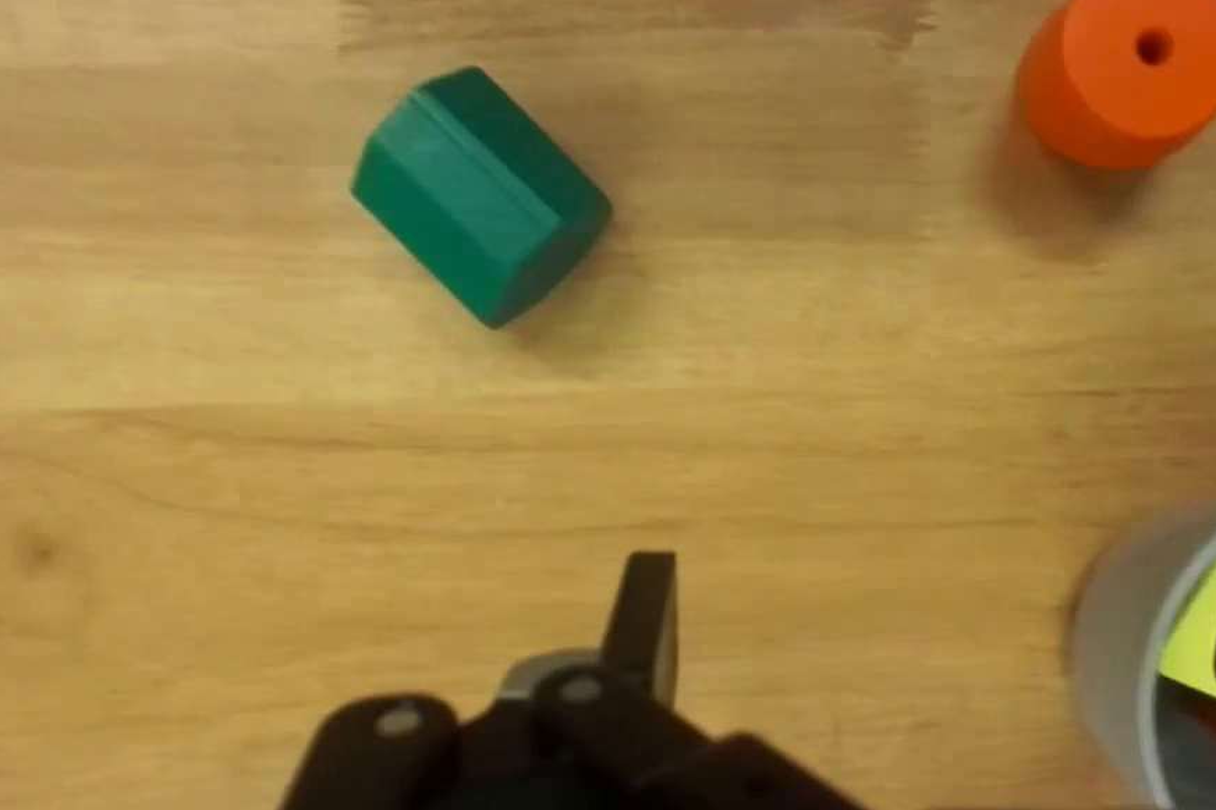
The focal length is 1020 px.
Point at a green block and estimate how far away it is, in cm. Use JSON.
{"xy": [475, 195], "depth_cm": 19.8}
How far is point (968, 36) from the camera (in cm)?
23.9
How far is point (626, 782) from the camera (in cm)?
9.7
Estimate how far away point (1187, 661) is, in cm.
23.3
